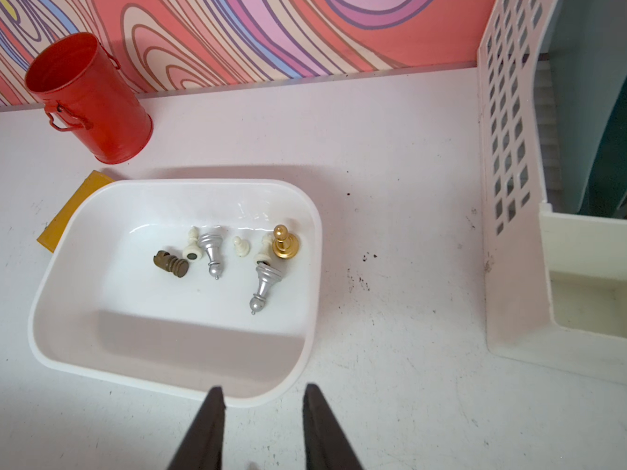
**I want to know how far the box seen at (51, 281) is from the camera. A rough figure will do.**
26 cm

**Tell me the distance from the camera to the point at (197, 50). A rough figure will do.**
42 cm

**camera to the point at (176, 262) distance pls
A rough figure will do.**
31 cm

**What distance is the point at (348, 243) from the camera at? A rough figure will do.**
31 cm

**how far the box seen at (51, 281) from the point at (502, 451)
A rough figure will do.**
38 cm

